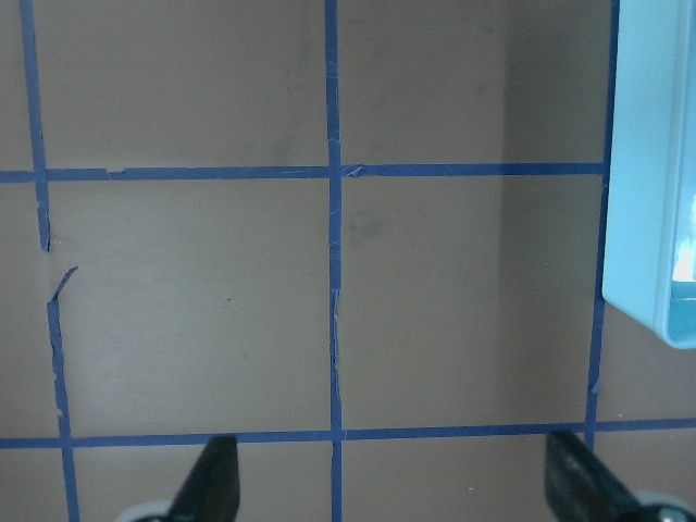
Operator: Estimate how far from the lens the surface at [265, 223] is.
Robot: 43.3cm
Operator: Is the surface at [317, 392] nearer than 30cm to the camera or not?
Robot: no
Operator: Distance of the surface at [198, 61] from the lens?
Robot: 41.0cm
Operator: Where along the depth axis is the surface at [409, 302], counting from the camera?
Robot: 44.9cm
